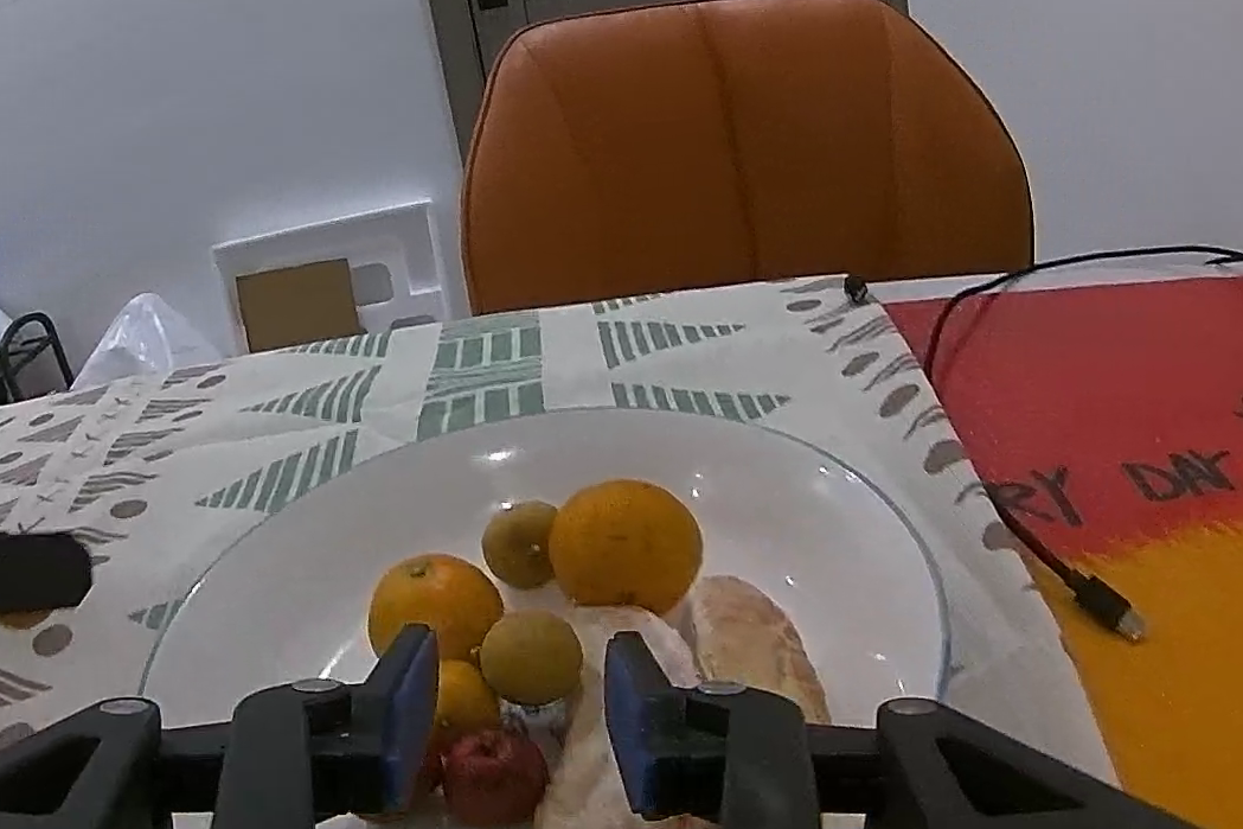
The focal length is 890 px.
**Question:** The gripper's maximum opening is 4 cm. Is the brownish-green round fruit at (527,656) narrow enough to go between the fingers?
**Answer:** Yep

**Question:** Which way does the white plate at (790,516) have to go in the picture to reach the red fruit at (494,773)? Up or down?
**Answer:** Down

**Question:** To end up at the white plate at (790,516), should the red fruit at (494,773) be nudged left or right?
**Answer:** Right

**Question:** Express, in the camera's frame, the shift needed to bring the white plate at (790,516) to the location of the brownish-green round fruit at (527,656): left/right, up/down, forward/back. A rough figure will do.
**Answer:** 8 cm to the left / 3 cm down / 3 cm back

